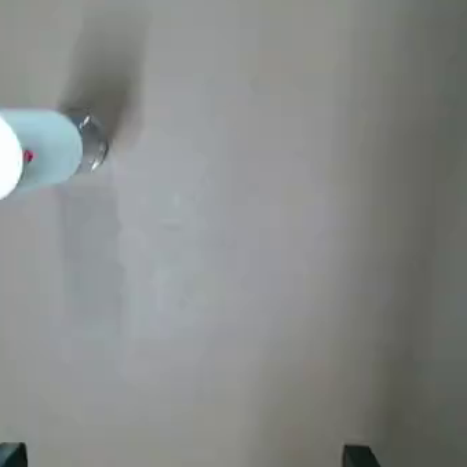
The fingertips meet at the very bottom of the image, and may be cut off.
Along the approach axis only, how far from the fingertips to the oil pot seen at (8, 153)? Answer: Looking down the gripper's axis, the fingertips are behind the oil pot seen at (8, 153) by 8.2 inches.
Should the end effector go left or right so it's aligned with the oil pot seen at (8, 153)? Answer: Horizontally, the oil pot seen at (8, 153) is offset from the gripper to the left.
